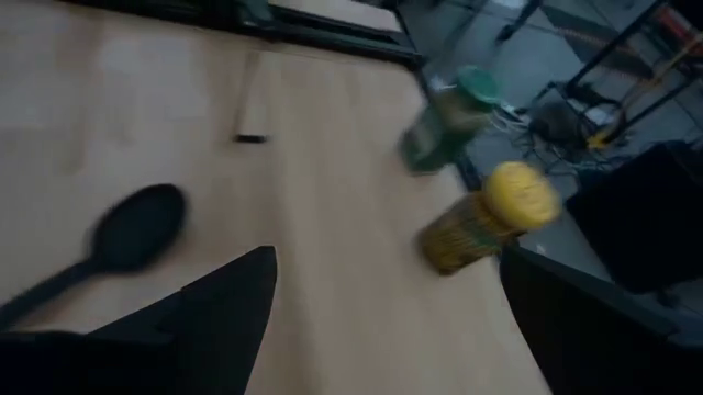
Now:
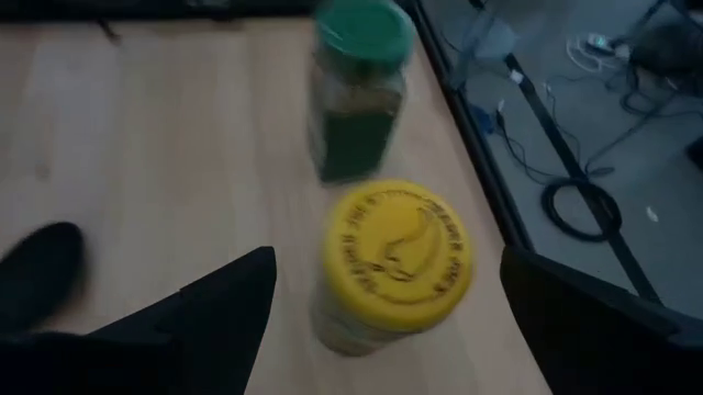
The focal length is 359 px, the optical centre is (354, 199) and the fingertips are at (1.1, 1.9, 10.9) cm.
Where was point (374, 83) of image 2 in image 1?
[477, 115]
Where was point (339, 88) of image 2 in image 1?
[460, 115]
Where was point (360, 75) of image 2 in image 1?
[473, 109]
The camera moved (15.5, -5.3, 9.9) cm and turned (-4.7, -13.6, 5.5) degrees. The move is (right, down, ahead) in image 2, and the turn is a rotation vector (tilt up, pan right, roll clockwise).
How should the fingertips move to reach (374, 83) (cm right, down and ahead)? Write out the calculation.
Match in image 1: (477, 115)
Lens distortion: small
Without the rotation = (477, 115) rotated by (4.7, 13.6, -5.5) degrees = (576, 53)
Disparity in x = 576 - 374 = 202 px
Pixels from centre = 576 - 354 = 222 px
Depth = (focal length * move right - pixels from centre * move ahead) / disparity = (359 * 15.5 - 222 * 9.9) / 202 = (5564.5 - 2197.8) / 202 = 3366.7 / 202 = 16.7 cm
Right of the camera = (x - centre x) * depth / focal length = (374 - 354) * 16.7 / 359 = 0.9 cm
Down from the camera = (y - centre y) * depth / focal length = (83 - 199) * 16.7 / 359 = -5.4 cm
Offset = (right, down, depth) - fingertips = (0.9, -5.4, 16.7) - (1.1, 1.9, 10.9) = (-0.2, -7.3, 5.8) cm
Between the fingers? no
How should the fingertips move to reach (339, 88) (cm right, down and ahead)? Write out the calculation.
Match in image 1: (460, 115)
Lens distortion: small
Without the rotation = (460, 115) rotated by (4.7, 13.6, -5.5) degrees = (554, 57)
Disparity in x = 554 - 339 = 215 px
Pixels from centre = 554 - 354 = 200 px
Depth = (focal length * move right - pixels from centre * move ahead) / disparity = (359 * 15.5 - 200 * 9.9) / 215 = (5564.5 - 1980) / 215 = 3584.5 / 215 = 16.7 cm
Right of the camera = (x - centre x) * depth / focal length = (339 - 354) * 16.7 / 359 = -0.7 cm
Down from the camera = (y - centre y) * depth / focal length = (88 - 199) * 16.7 / 359 = -5.2 cm
Offset = (right, down, depth) - fingertips = (-0.7, -5.2, 16.7) - (1.1, 1.9, 10.9) = (-1.8, -7.1, 5.8) cm
Between the fingers? no
